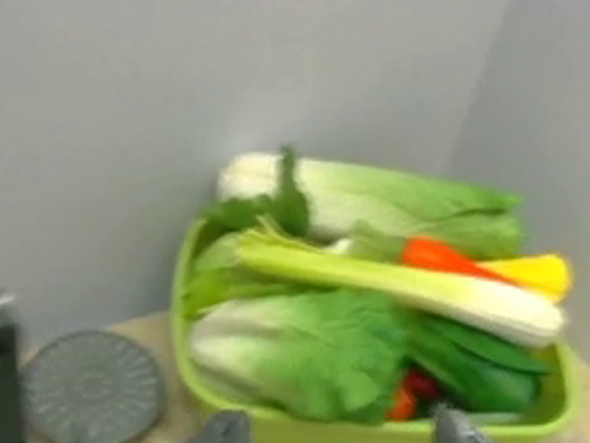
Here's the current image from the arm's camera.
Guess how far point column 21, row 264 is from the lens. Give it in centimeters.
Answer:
Roughly 81.9cm
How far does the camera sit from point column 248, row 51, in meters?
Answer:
Roughly 0.815m
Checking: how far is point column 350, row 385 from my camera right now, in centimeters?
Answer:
Roughly 66.0cm
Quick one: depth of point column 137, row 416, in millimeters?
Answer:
Roughly 738mm
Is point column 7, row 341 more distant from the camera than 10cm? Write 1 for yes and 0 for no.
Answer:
1
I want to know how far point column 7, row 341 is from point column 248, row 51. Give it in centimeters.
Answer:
Roughly 58.3cm
